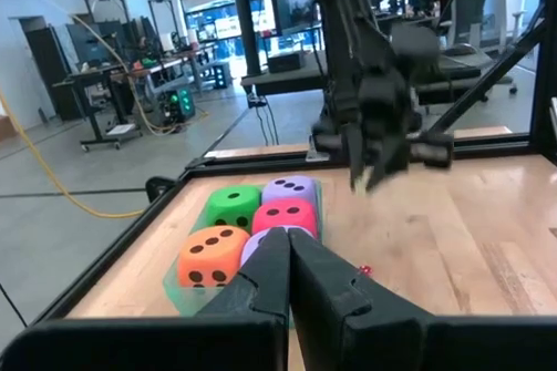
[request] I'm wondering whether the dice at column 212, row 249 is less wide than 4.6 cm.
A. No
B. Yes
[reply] A
